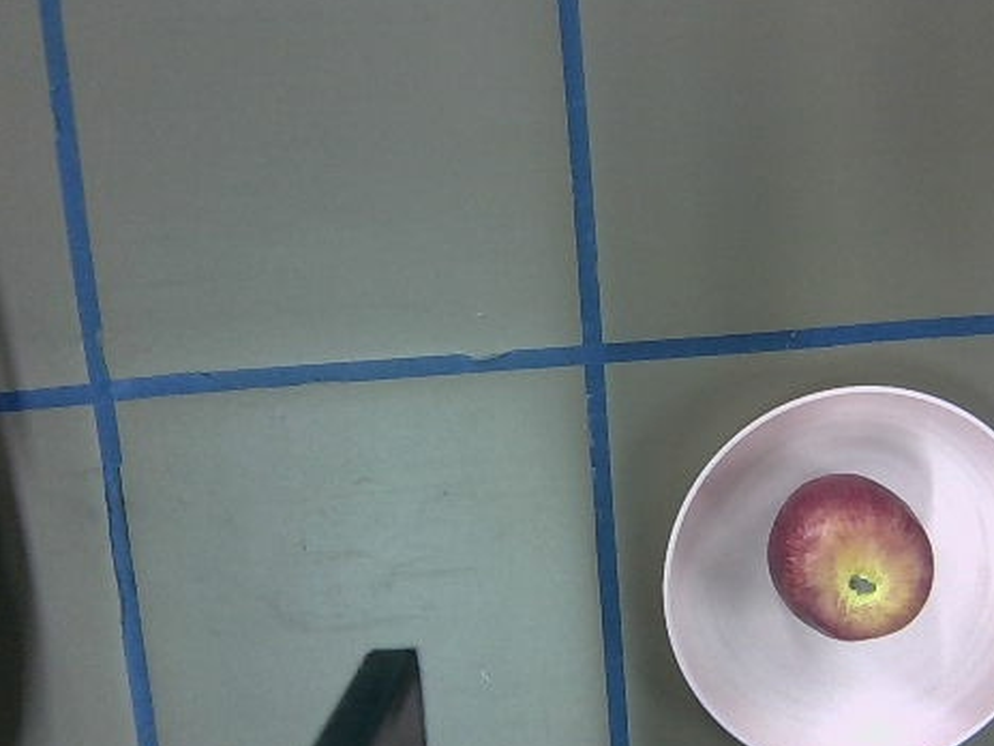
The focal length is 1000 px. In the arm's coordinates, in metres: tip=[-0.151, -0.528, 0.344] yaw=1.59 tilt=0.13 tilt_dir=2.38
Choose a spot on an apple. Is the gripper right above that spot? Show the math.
Apple: pixel (849, 551)
Where the gripper would land: (627, 428)
Gap right in the image ≈ 0.093 m
Gap up in the image ≈ -0.049 m
Image right, in the arm's axes = (cos(yaw), sin(yaw)) = (cos(1.59), sin(1.59)) = (-0.019, 1.000)
Image up, in the arm's axes = (-sin(yaw), cos(yaw)) = (-1.000, -0.019)
Move = gap right × image right + gap up × image up = 0.093 × (-0.019, 1.000) + (-0.049) × (-1.000, -0.019) = (0.047, 0.094) m
New position = tip + move = (-0.151, -0.528) + (0.047, 0.094) = (-0.104, -0.434) m
Length of the move = √(0.047² + 0.094²) = 0.105 m
Lined up (within 0.02 m)? 0.105 ≥ 0.02, so no
